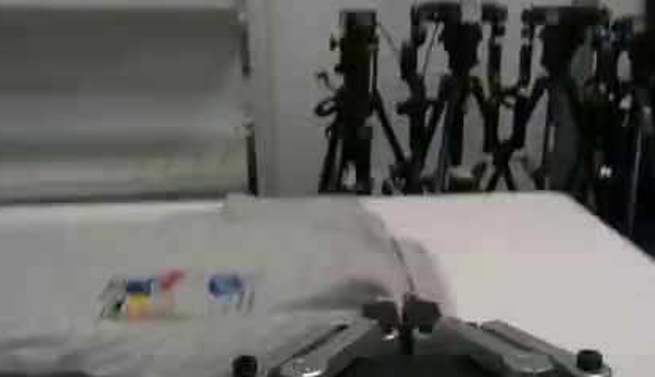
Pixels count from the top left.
What's the depth of the point at (352, 51) in this frame? Answer in a sentence. -> I'd say 1.23 m.
How far from the camera would you say the point at (489, 51) is? Tell me briefly. -> Looks like 1.38 m.
What's the distance to the point at (132, 10) from the camera position? Tell me briefly. -> Estimated at 1.40 m.
Work out how far the point at (624, 157) is from the camera's viewpoint. Tell me briefly. -> About 1.33 m.
I'd like the distance from the camera to the point at (140, 68). Tell me briefly. -> Estimated at 1.45 m.
Check whether the distance from the camera to the point at (242, 227) exceeds 1 m. (yes/no) -> no
Guess how far the point at (638, 11) is from the lens. Tell me briefly. -> 1.74 m, roughly.
